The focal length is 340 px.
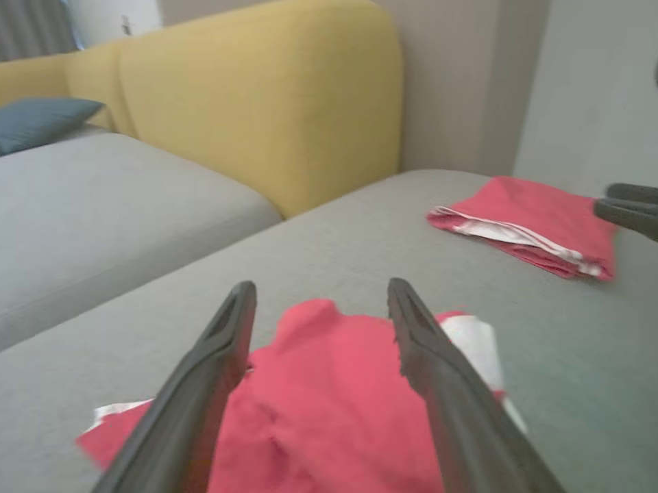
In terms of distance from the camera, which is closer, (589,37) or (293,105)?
(293,105)

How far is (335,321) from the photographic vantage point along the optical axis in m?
0.20

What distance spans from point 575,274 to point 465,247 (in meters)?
0.12

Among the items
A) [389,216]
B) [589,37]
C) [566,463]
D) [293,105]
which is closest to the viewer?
[566,463]

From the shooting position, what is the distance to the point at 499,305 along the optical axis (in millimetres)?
323

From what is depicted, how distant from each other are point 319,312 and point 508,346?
0.606 feet

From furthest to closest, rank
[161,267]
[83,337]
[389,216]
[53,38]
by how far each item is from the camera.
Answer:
[53,38] → [161,267] → [389,216] → [83,337]

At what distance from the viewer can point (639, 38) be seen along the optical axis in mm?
653

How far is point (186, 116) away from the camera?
0.94 m

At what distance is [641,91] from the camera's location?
26.78 inches

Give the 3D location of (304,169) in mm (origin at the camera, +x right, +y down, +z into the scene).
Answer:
(-49, -154, 673)

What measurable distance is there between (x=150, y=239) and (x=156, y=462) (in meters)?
0.57

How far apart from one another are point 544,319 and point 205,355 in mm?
332

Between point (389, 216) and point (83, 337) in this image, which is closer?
point (83, 337)

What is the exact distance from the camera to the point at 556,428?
0.23 metres

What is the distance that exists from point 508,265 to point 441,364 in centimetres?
35.1

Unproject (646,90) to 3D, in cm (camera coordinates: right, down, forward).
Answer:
(64.4, -31.9, 67.4)

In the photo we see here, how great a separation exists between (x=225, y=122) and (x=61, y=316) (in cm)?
53.4

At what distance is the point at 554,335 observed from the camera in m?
0.29

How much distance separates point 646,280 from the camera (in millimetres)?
357

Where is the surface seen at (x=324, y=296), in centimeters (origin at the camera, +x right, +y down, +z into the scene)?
(-0.5, 5.1, 33.6)

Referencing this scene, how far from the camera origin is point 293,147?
659mm

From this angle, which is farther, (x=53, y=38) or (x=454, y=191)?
(x=53, y=38)
